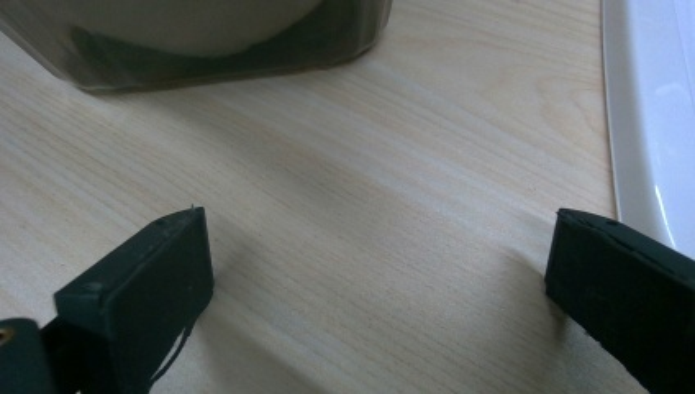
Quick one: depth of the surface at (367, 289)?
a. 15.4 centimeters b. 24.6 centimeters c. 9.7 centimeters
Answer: c.
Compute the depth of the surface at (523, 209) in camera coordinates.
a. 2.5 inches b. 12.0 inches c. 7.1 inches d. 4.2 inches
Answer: d.
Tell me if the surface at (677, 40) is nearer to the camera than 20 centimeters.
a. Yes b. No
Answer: a.
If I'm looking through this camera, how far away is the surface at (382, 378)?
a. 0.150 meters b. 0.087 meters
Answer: b.
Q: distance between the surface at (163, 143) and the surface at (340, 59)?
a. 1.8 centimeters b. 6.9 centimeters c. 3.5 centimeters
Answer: b.
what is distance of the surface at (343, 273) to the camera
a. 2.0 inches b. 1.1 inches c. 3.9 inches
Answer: c.
